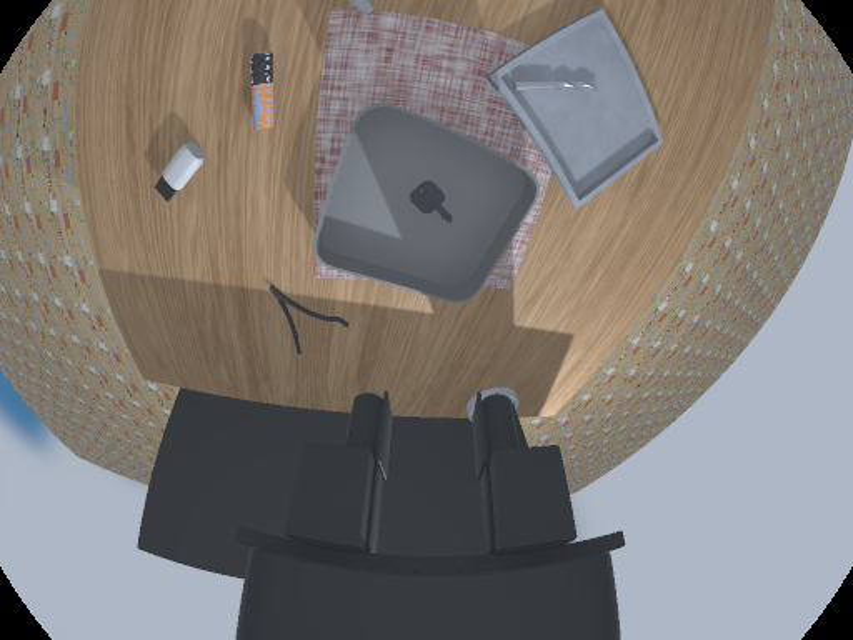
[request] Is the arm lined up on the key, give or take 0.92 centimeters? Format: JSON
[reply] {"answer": false}
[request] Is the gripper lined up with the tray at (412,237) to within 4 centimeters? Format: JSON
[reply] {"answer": true}
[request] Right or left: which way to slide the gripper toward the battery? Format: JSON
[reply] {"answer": "left"}
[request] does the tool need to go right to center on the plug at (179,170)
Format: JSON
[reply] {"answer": false}
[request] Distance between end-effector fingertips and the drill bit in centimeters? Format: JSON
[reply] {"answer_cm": 26.5}
